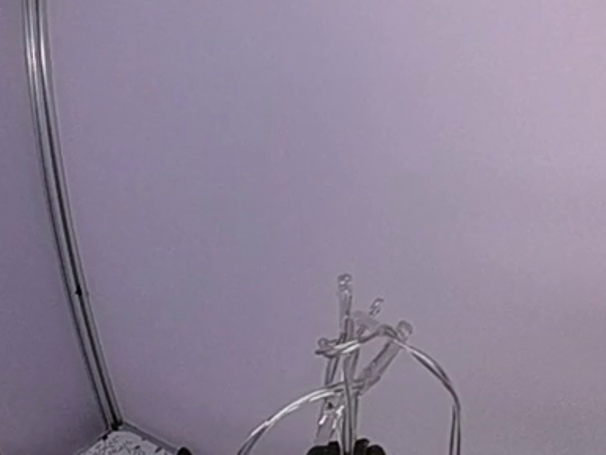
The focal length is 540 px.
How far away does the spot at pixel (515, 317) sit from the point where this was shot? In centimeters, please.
About 49.6 cm.
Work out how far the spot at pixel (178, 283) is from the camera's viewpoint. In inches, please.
About 29.8 in.
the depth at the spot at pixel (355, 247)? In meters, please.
Maybe 0.574 m.
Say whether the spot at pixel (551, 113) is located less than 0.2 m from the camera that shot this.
No
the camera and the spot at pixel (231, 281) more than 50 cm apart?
Yes
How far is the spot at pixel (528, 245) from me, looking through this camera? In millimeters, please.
Depth: 468 mm.
